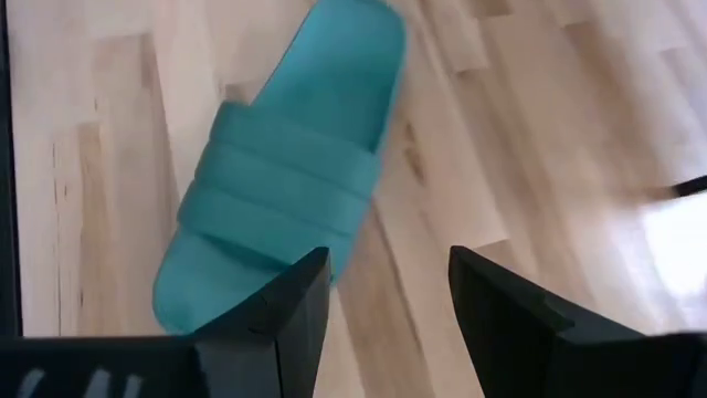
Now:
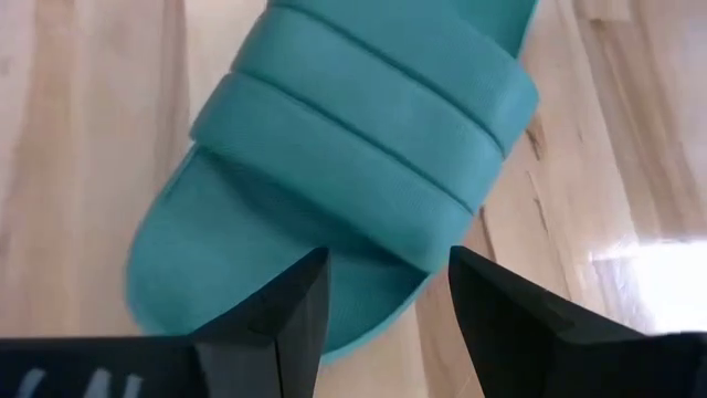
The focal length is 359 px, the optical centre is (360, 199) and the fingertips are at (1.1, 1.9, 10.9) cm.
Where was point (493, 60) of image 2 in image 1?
[352, 155]
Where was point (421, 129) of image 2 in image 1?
[311, 199]
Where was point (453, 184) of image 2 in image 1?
[337, 225]
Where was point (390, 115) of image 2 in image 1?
[290, 195]
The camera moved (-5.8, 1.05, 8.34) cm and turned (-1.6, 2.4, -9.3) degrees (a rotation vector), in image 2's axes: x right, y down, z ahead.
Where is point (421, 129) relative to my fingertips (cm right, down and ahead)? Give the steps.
Same point in image 1: (311, 199)
Lens distortion: small
With the camera's turn undone = (311, 199) rotated by (1.6, -2.4, 9.3) degrees = (297, 180)
Disparity in x = 297 - 421 = -124 px
Pixels from centre = 297 - 360 = -63 px
Depth = (focal length * move right - pixels from centre * move ahead) / disparity = (359 * (-5.8) - (-63) * 8.34) / (-124) = (-2082.2 - (-525.42)) / (-124) = -1556.78 / (-124) = 12.6 cm
Right of the camera = (x - centre x) * depth / focal length = (421 - 360) * 12.6 / 359 = 2.1 cm
Down from the camera = (y - centre y) * depth / focal length = (129 - 199) * 12.6 / 359 = -2.5 cm
From the fingertips = (right, down, depth) - fingertips = (2.1, -2.5, 12.6) - (1.1, 1.9, 10.9) = (1.0, -4.4, 1.7) cm
Between the fingers? no
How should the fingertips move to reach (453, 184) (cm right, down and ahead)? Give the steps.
Same point in image 1: (337, 225)
Lens distortion: small
With the camera's turn undone = (337, 225) rotated by (1.6, -2.4, 9.3) degrees = (319, 210)
Disparity in x = 319 - 453 = -134 px
Pixels from centre = 319 - 360 = -41 px
Depth = (focal length * move right - pixels from centre * move ahead) / disparity = (359 * (-5.8) - (-41) * 8.34) / (-134) = (-2082.2 - (-341.94)) / (-134) = -1740.26 / (-134) = 13.0 cm
Right of the camera = (x - centre x) * depth / focal length = (453 - 360) * 13.0 / 359 = 3.4 cm
Down from the camera = (y - centre y) * depth / focal length = (184 - 199) * 13.0 / 359 = -0.5 cm
From the fingertips = (right, down, depth) - fingertips = (3.4, -0.5, 13.0) - (1.1, 1.9, 10.9) = (2.3, -2.4, 2.1) cm
Between the fingers? no
